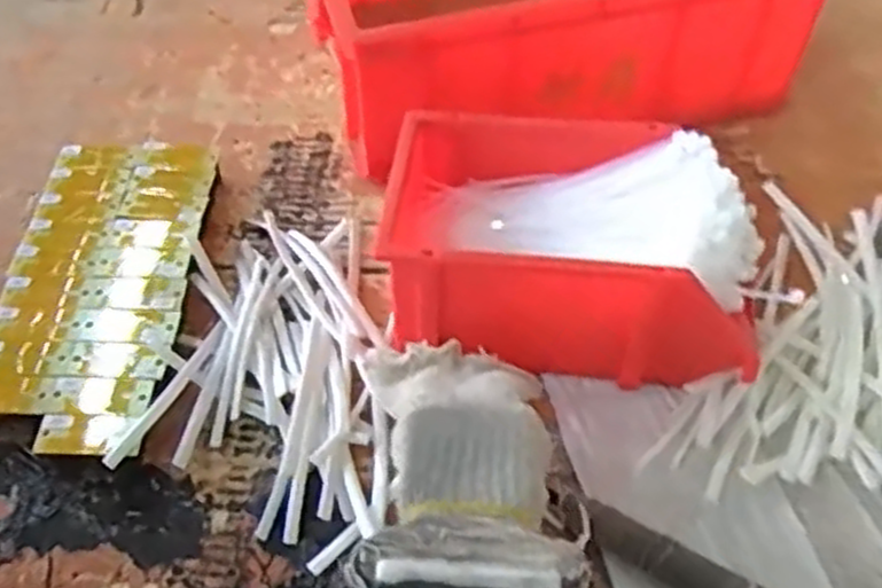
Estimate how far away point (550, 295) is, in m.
0.573
